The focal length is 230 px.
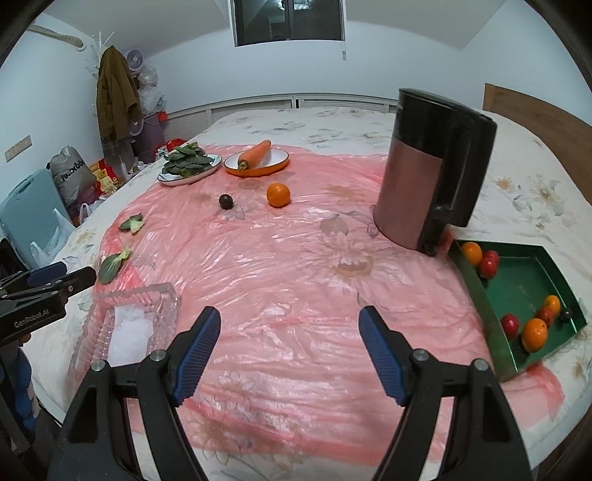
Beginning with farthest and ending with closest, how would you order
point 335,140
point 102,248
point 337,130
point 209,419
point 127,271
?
point 337,130 > point 335,140 > point 102,248 > point 127,271 > point 209,419

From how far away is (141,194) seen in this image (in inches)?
19.05

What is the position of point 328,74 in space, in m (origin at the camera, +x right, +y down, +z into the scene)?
(0.324, -1.451, 1.480)

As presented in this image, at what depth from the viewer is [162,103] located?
1643 mm

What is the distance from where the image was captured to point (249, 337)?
0.21 meters

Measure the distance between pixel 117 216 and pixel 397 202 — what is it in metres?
0.57

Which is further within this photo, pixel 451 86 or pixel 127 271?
pixel 451 86

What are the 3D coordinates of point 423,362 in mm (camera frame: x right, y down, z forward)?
(49, 42, 65)

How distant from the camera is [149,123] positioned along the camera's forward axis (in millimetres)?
1605

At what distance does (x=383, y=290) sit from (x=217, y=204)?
0.34 meters

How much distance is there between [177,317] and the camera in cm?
23.9

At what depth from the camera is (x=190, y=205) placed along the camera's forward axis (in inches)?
16.51

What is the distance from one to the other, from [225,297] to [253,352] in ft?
0.27

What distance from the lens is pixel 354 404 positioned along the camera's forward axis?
0.495 ft

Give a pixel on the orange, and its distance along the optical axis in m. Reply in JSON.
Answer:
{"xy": [278, 194], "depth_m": 0.397}

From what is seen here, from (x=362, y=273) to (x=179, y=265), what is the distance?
0.830ft

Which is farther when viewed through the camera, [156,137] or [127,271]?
[156,137]

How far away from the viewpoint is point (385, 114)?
1120mm
